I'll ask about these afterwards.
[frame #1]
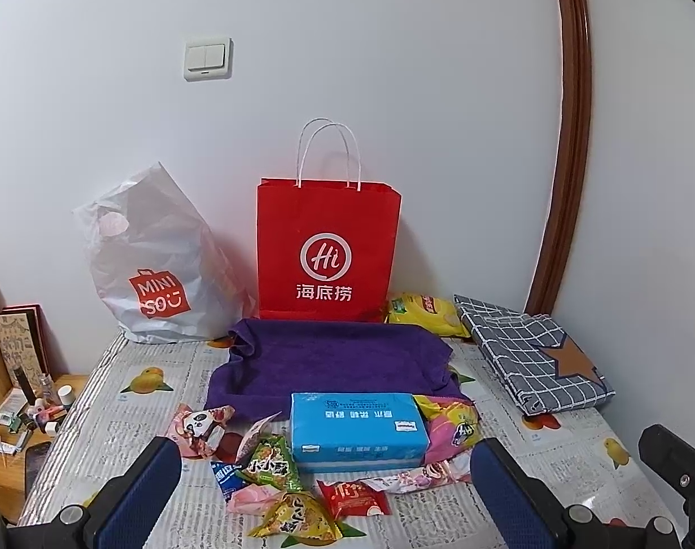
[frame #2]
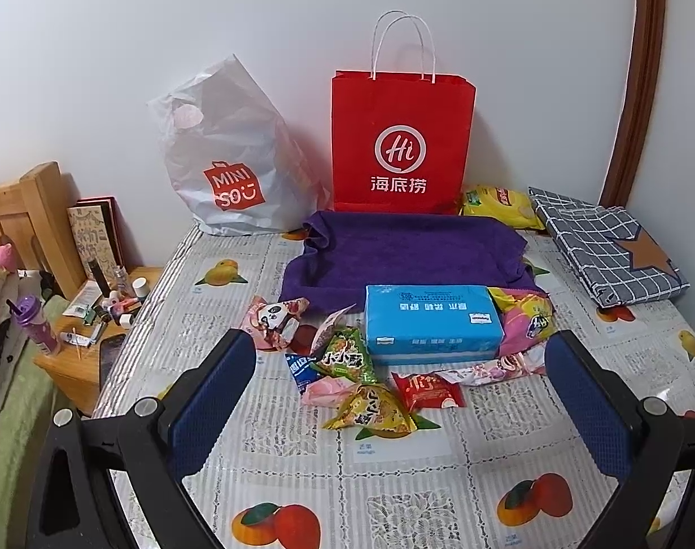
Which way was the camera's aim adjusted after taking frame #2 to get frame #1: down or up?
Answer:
up
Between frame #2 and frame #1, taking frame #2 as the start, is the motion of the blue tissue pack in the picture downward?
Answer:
yes
